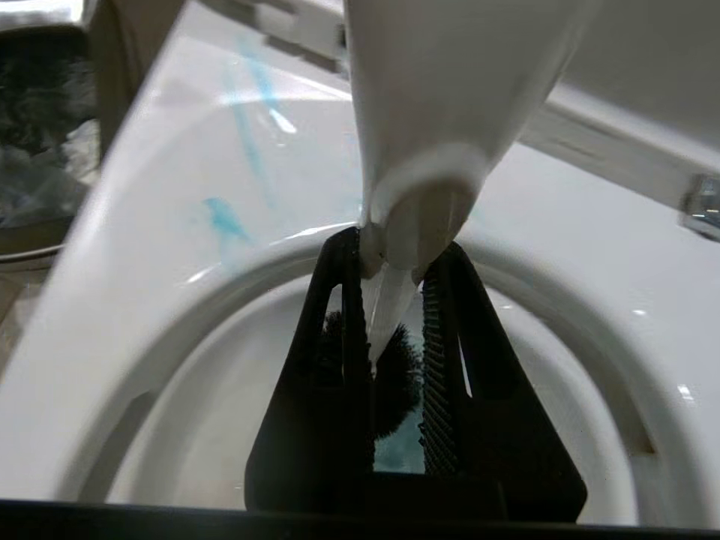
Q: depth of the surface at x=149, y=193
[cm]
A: 21.8 cm
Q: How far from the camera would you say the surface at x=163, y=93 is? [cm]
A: 22.5 cm
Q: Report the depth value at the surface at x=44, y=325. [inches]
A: 8.2 in
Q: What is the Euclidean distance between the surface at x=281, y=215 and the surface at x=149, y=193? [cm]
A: 6.2 cm
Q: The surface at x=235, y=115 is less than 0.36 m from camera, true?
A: Yes
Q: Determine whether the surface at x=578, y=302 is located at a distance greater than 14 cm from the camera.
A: Yes
